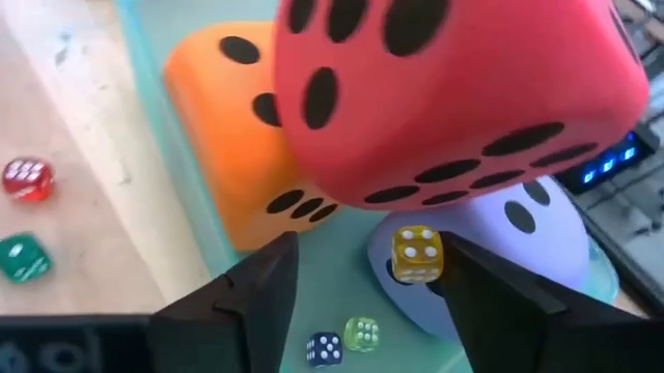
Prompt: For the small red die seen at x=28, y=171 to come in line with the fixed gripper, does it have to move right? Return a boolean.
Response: True

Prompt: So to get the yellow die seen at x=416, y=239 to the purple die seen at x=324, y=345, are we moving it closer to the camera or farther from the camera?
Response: Farther.

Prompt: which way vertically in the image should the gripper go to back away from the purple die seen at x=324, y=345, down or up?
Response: Up.

